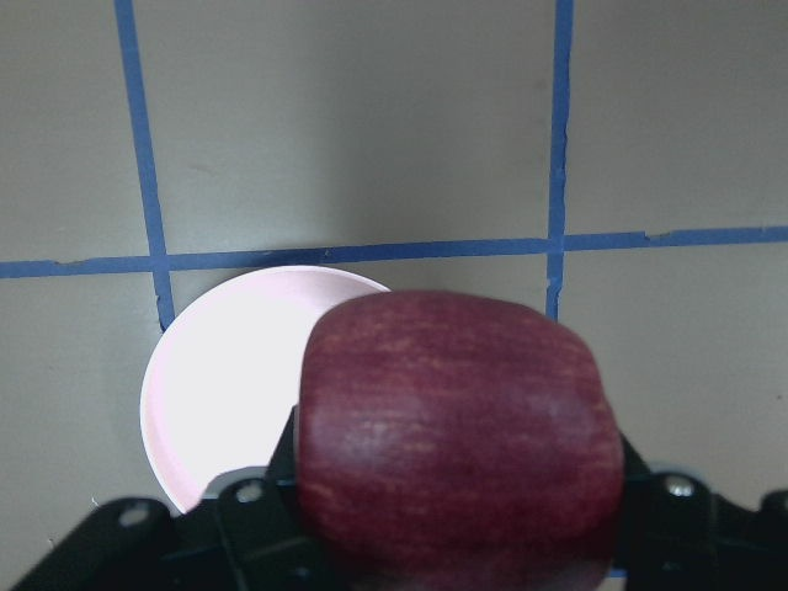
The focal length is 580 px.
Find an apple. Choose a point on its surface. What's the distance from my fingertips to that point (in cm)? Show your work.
Where the fingertips would meet: pixel (445, 433), depth ≈ 15.9 cm
Apple: pixel (461, 456), depth ≈ 11.2 cm
Forward = object depth − fingertip depth = 11.2 − 15.9 = -4.7 cm
Right of the fingertips ≈ 0.0 cm
Down from the fingertips ≈ -0.7 cm
Straight-line distance = √(forward² + right² + down²) = √((-4.7)² + 0.0² + (-0.7)²) = 4.8 cm
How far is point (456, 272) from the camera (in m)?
0.356
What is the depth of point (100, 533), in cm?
9.6
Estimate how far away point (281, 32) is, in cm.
32.1
